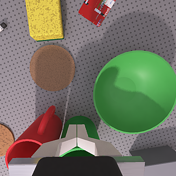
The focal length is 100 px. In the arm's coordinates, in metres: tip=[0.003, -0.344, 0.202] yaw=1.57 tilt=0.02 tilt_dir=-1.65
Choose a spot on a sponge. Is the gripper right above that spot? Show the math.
Sponge: pixel (45, 19)
Where the gripper would land: (77, 103)
Gap right in the image ~ -0.058 m
Gap up in the image ~ 0.167 m
Image right, in the arm's axes = (cos(yaw), sin(yaw)) = (cos(1.57), sin(1.57)) = (0.001, 1.000)
Image up, in the arm's axes = (-sin(yaw), cos(yaw)) = (-1.000, 0.001)
Move = gap right * image right + gap up * image up = -0.058 * (0.001, 1.000) + 0.167 * (-1.000, 0.001) = (-0.167, -0.058) m
New position = tip + move = (0.003, -0.344) + (-0.167, -0.058) = (-0.164, -0.402) m
Length of the move = sqrt((-0.167)**2 + (-0.058)**2) = 0.177 m
Lined up (within 0.02 m)? 0.177 >= 0.02, so no
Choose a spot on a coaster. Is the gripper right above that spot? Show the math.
Coaster: pixel (52, 68)
Where the gripper would land: (77, 103)
Gap right in the image ~ -0.055 m
Gap up in the image ~ 0.083 m
Image right, in the arm's axes = (cos(yaw), sin(yaw)) = (cos(1.57), sin(1.57)) = (0.001, 1.000)
Image up, in the arm's axes = (-sin(yaw), cos(yaw)) = (-1.000, 0.001)
Move = gap right * image right + gap up * image up = -0.055 * (0.001, 1.000) + 0.083 * (-1.000, 0.001) = (-0.083, -0.055) m
New position = tip + move = (0.003, -0.344) + (-0.083, -0.055) = (-0.080, -0.399) m
Length of the move = sqrt((-0.083)**2 + (-0.055)**2) = 0.100 m
Lined up (within 0.02 m)? 0.100 >= 0.02, so no
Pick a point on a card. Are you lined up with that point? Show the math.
Card: pixel (96, 10)
Where the gripper would land: (77, 103)
Gap right in the image ~ 0.041 m
Gap up in the image ~ 0.201 m
Image right, in the arm's axes = (cos(yaw), sin(yaw)) = (cos(1.57), sin(1.57)) = (0.001, 1.000)
Image up, in the arm's axes = (-sin(yaw), cos(yaw)) = (-1.000, 0.001)
Move = gap right * image right + gap up * image up = 0.041 * (0.001, 1.000) + 0.201 * (-1.000, 0.001) = (-0.201, 0.041) m
New position = tip + move = (0.003, -0.344) + (-0.201, 0.041) = (-0.198, -0.303) m
Length of the move = sqrt((-0.201)**2 + 0.041**2) = 0.205 m
Lined up (within 0.02 m)? 0.205 >= 0.02, so no
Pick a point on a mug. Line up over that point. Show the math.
Mug: pixel (36, 136)
Where the gripper would land: (77, 103)
Gap right in the image ~ -0.060 m
Gap up in the image ~ -0.023 m
Image right, in the arm's axes = (cos(yaw), sin(yaw)) = (cos(1.57), sin(1.57)) = (0.001, 1.000)
Image up, in the arm's axes = (-sin(yaw), cos(yaw)) = (-1.000, 0.001)
Move = gap right * image right + gap up * image up = -0.060 * (0.001, 1.000) + (-0.023) * (-1.000, 0.001) = (0.023, -0.060) m
New position = tip + move = (0.003, -0.344) + (0.023, -0.060) = (0.026, -0.404) m
Length of the move = sqrt(0.023**2 + (-0.060)**2) = 0.064 m
Lined up to begin with (within 0.02 m)? 0.064 >= 0.02, so no
